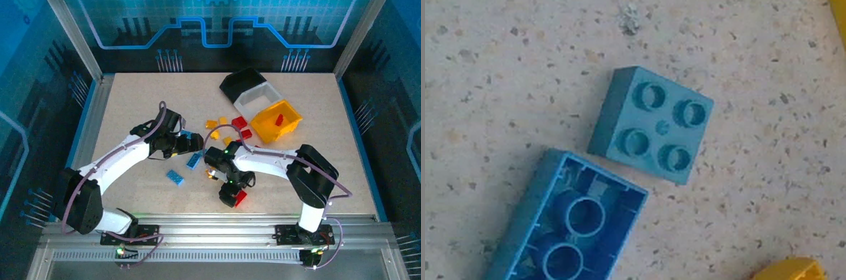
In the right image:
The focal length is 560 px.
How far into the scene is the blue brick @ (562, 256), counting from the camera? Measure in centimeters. 18.2 cm
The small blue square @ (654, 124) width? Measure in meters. 0.036 m
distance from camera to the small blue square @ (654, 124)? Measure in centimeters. 18.7 cm
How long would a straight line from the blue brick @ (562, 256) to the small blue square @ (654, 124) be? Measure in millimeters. 53 mm
